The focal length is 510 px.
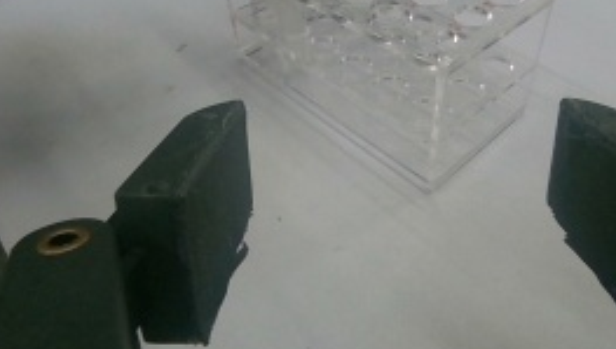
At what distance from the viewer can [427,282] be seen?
206 mm

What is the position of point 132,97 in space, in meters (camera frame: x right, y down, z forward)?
(-0.100, -0.045, 0.302)

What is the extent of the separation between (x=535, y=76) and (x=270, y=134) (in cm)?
15.8

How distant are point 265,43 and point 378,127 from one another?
3.47 inches

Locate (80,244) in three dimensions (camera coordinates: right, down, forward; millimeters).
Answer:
(-29, 9, 70)

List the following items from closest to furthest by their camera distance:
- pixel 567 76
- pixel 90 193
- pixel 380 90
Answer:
pixel 380 90
pixel 90 193
pixel 567 76

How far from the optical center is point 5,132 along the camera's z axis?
291 mm

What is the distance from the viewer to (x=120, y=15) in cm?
36.3

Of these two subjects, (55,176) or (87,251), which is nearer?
(87,251)

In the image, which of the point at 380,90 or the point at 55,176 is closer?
the point at 380,90

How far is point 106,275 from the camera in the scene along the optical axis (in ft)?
0.212

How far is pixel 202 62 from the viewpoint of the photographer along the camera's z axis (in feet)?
1.046

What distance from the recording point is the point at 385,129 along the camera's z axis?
9.79 inches

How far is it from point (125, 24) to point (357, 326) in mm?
266

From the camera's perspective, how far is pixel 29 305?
61 mm

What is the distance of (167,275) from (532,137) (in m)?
0.225

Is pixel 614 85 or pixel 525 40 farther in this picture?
pixel 525 40

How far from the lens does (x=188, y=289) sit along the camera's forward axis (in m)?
0.076

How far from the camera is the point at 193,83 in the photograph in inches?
12.07

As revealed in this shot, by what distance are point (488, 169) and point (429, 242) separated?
2.08 inches

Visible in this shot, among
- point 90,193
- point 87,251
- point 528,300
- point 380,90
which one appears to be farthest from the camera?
point 90,193

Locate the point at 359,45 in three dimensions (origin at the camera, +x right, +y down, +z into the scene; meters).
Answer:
(0.023, -0.058, 0.223)

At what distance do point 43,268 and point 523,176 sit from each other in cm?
21.7
